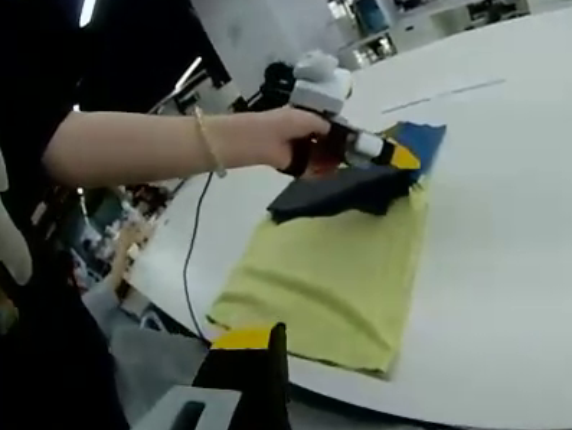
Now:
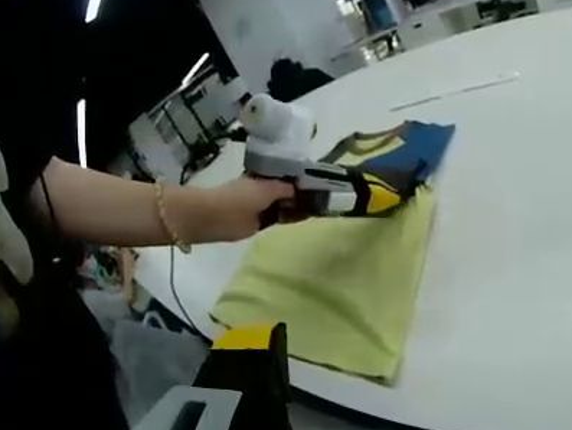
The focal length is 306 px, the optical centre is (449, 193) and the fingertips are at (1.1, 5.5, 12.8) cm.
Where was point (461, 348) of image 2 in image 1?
[456, 340]
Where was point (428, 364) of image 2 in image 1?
[424, 356]
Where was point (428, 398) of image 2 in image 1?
[425, 390]
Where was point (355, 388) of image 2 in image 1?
[351, 382]
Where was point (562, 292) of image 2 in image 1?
[555, 287]
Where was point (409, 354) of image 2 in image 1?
[405, 347]
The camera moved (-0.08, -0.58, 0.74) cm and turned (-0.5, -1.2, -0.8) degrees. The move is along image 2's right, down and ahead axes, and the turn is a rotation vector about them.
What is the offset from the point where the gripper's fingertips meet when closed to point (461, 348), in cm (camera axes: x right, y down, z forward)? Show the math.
Same point in image 1: (456, 340)
Lens distortion: too large to triangulate
Estimated depth: about 21.8 cm
Right of the camera: about 0.9 cm
Down from the camera: about 12.1 cm
From the fingertips = (right, down, depth) - fingertips = (0.9, 12.1, 21.8) - (1.1, 5.5, 12.8) = (-0.2, 6.6, 9.0) cm
Between the fingers? no
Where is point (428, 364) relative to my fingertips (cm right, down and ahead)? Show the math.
Same point in image 1: (424, 356)
Lens distortion: too large to triangulate
Estimated depth: about 21.6 cm
Right of the camera: about -1.7 cm
Down from the camera: about 13.6 cm
From the fingertips = (right, down, depth) - fingertips = (-1.7, 13.6, 21.6) - (1.1, 5.5, 12.8) = (-2.8, 8.1, 8.8) cm
Between the fingers? no
